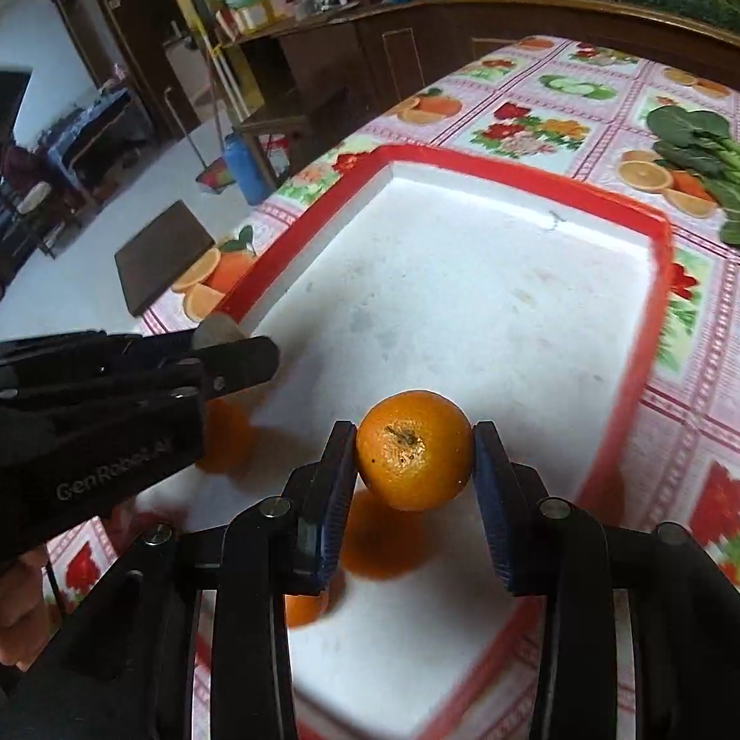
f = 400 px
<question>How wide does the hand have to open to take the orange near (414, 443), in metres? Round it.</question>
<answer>0.03</answer>
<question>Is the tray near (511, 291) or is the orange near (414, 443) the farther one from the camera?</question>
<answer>tray</answer>
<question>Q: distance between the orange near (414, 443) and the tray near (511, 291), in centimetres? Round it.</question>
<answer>13</answer>
